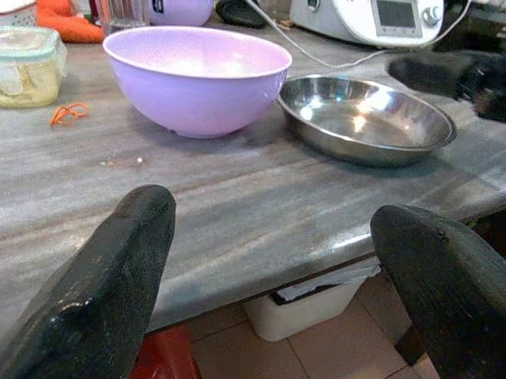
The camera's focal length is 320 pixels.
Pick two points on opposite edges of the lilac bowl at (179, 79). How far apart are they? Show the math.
True span ~ 12.1 cm
Endpoints: (114, 71), (278, 93)
Span in the image = sqrt((278 - 114)**2 + (93 - 71)**2) = 165 px
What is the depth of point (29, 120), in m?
0.260
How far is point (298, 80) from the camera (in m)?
0.313
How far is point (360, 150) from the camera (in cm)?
24.6
